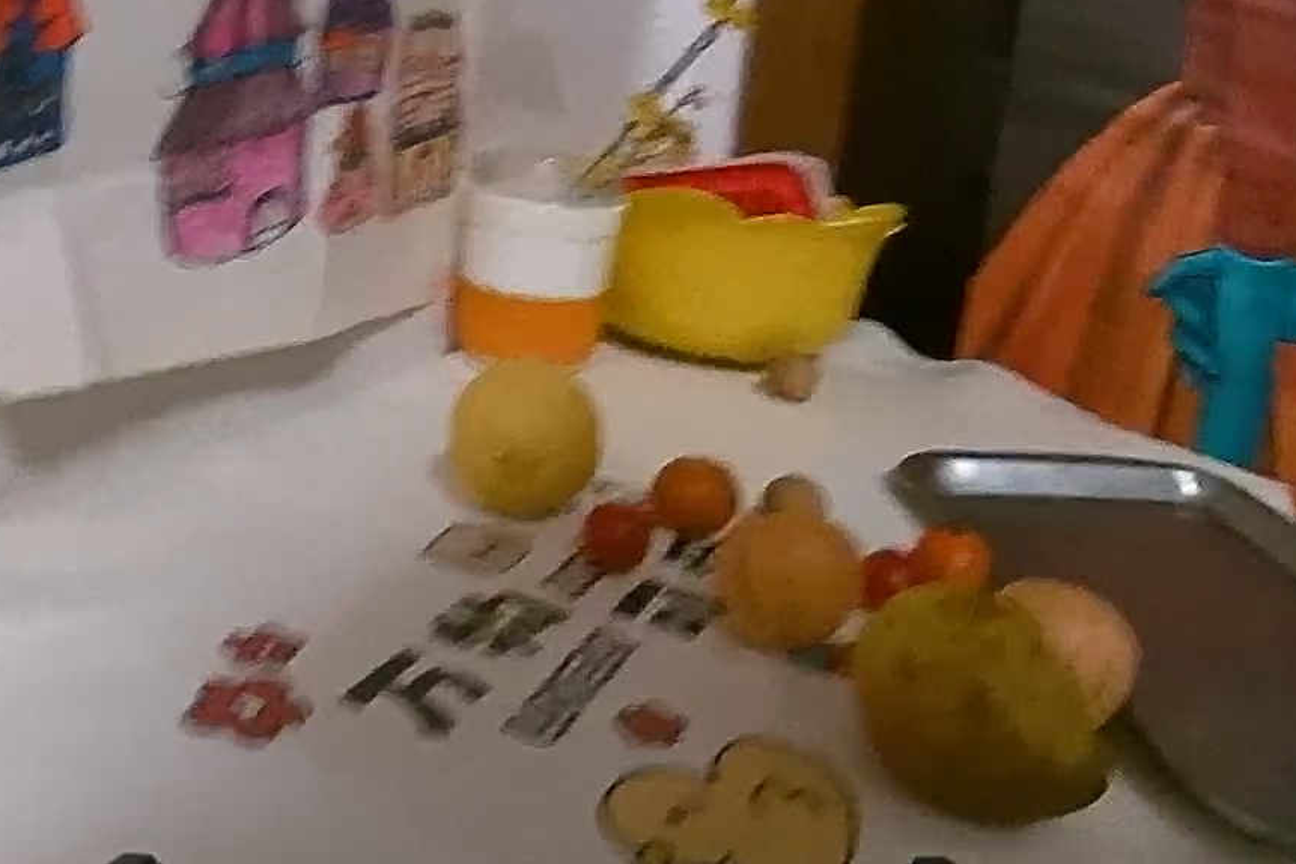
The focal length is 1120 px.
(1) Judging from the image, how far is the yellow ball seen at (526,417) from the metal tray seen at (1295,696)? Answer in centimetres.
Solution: Roughly 30.1 cm.
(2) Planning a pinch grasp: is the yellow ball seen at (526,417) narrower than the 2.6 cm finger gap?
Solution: No.
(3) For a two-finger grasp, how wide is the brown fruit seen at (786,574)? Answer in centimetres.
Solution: Somewhere near 4.4 cm.
